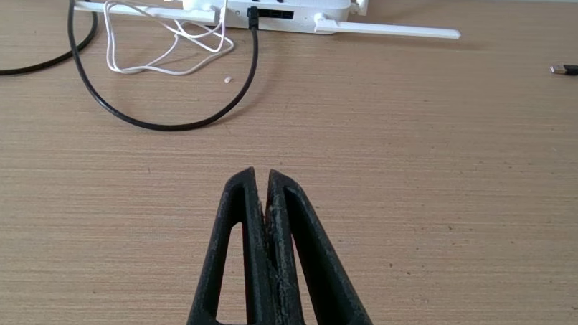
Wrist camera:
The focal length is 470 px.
The surface at x=29, y=97 has a depth from the camera of 420 millimetres.
The surface at x=32, y=61 has a depth from the camera of 469 millimetres.
The surface at x=448, y=117 has a depth from the camera of 482 millimetres.
The surface at x=465, y=108 has a depth from the camera of 497 millimetres.
